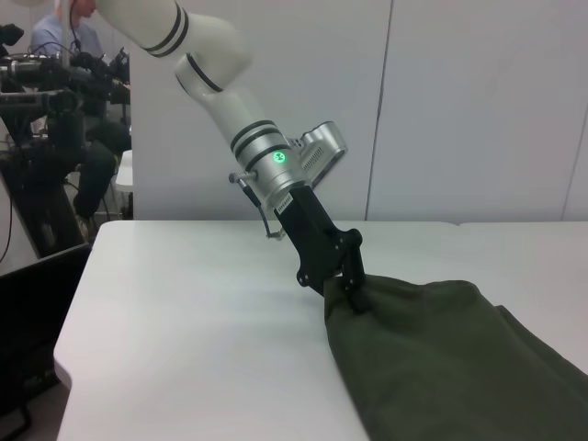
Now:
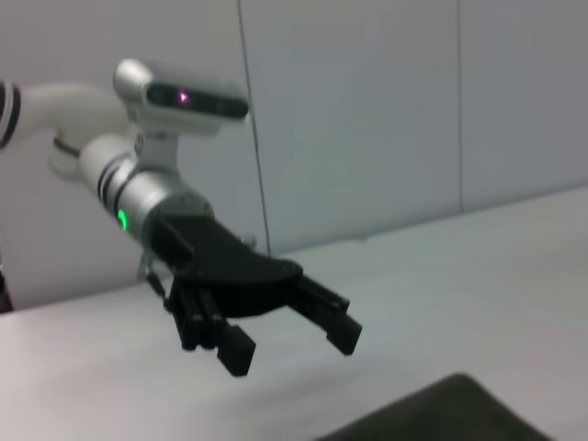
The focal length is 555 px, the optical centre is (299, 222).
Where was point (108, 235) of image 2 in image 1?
[227, 168]
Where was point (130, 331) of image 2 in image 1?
[236, 254]
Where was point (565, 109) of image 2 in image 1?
out of view
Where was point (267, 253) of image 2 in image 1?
[364, 216]
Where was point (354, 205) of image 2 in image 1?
[456, 189]
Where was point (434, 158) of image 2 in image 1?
[547, 159]
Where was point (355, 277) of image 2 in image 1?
[446, 254]
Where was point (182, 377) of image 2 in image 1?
[281, 300]
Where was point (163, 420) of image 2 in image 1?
[264, 329]
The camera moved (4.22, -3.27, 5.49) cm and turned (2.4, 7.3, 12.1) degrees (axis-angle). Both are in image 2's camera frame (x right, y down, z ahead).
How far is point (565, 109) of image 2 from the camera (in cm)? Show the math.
Same point in image 1: out of view, so can't triangulate
Depth: about 109.7 cm
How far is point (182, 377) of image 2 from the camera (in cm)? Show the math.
Same point in image 1: (281, 300)
Lens distortion: small
With the camera's turn undone = (281, 300) rotated by (-2.4, -7.3, -12.1) degrees = (229, 334)
Disparity in x = 229 - 182 = 47 px
Pixels from centre = 229 - 299 = -70 px
Depth = (focal length * move right - pixels from centre * move ahead) / disparity = (555 * 4.22 - (-70) * 5.49) / 47 = (2342.1 - (-384.3)) / 47 = 2726.4 / 47 = 58.0 cm
